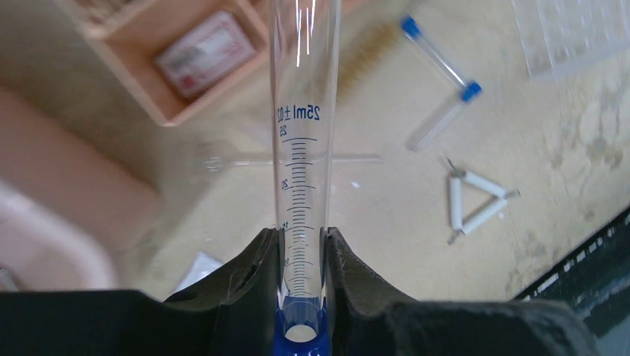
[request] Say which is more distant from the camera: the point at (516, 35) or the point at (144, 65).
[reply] the point at (516, 35)
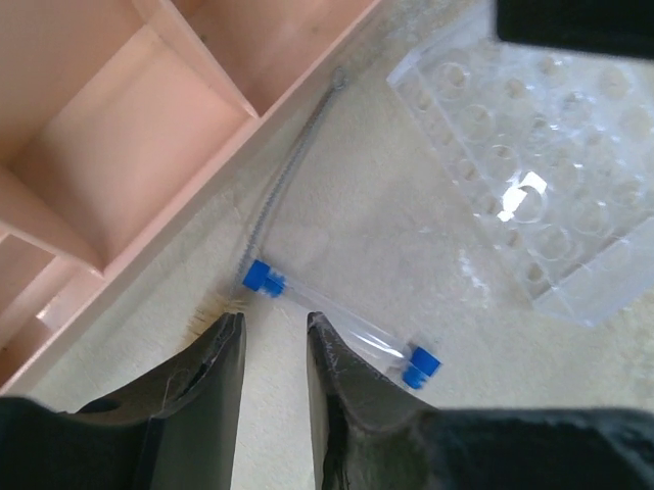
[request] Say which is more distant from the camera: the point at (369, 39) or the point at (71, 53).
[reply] the point at (369, 39)
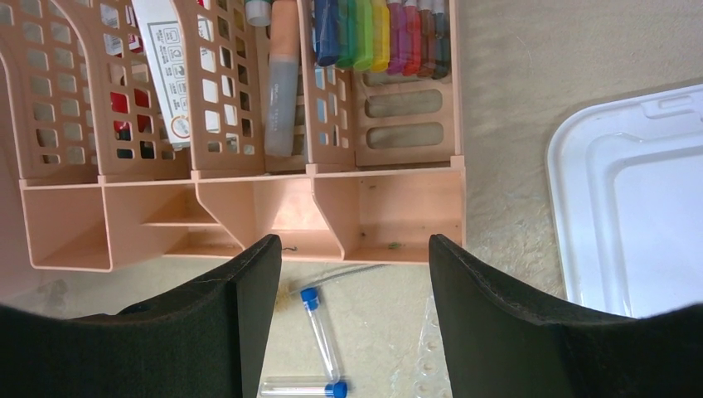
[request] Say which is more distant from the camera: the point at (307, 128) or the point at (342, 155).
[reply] the point at (342, 155)
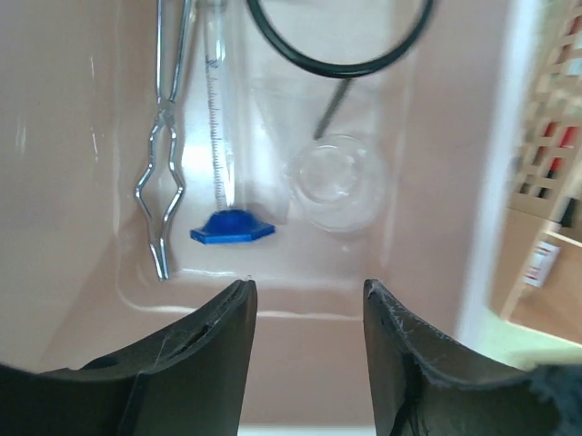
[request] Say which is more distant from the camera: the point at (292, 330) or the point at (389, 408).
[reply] the point at (292, 330)
